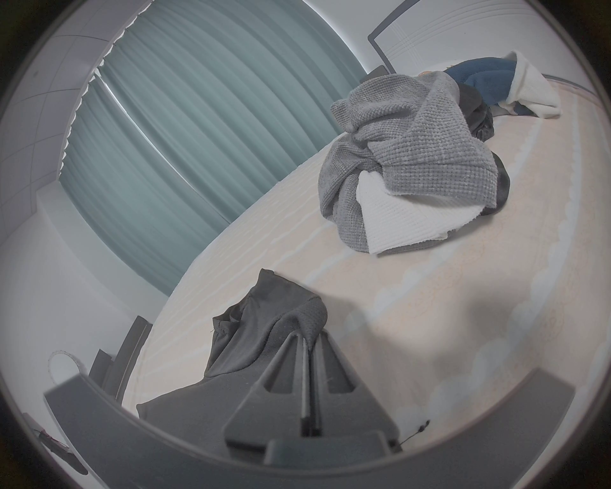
**Please tell me whether the point at (x=239, y=244) or the point at (x=188, y=109) is farther from the camera.**
My answer is the point at (x=188, y=109).

**Please tell me whether the point at (x=340, y=271) or the point at (x=424, y=302) is farther from the camera.**
My answer is the point at (x=340, y=271).

**Please tell me whether the point at (x=266, y=300) or the point at (x=309, y=110) is farther from the camera.**
My answer is the point at (x=309, y=110).

**what depth is the point at (x=220, y=221) at
No need to be exact.**
The camera is 140 centimeters from the point at (x=220, y=221).

